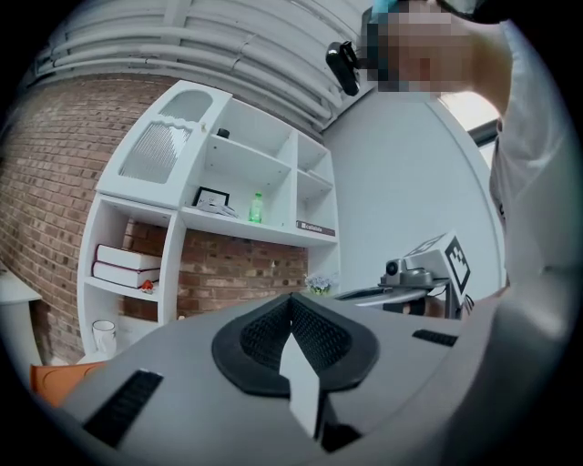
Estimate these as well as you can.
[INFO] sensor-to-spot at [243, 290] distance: 67.1 cm
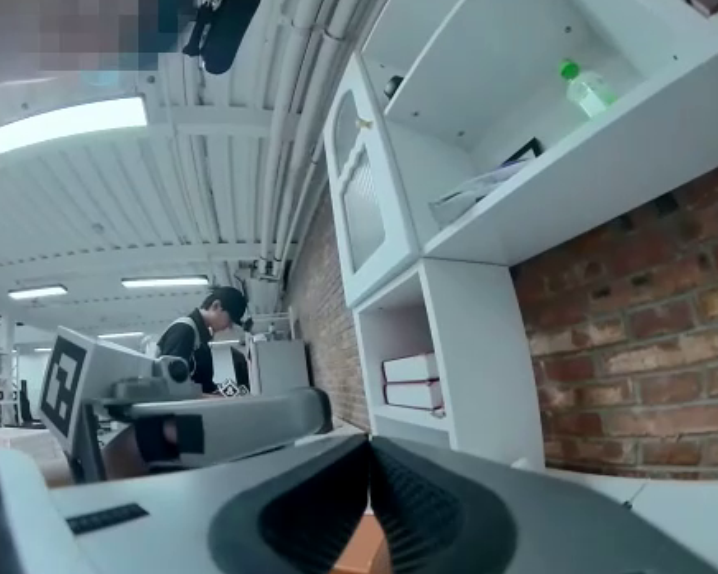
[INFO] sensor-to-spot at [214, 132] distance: 144.2 cm
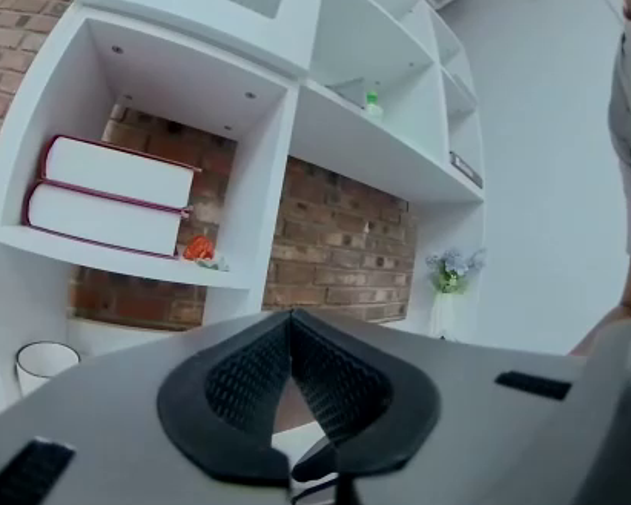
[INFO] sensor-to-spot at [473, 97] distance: 58.7 cm
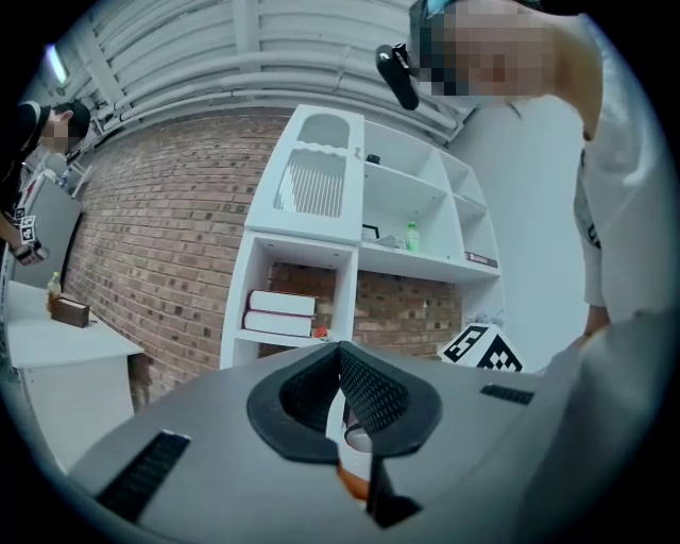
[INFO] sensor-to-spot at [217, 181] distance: 70.3 cm
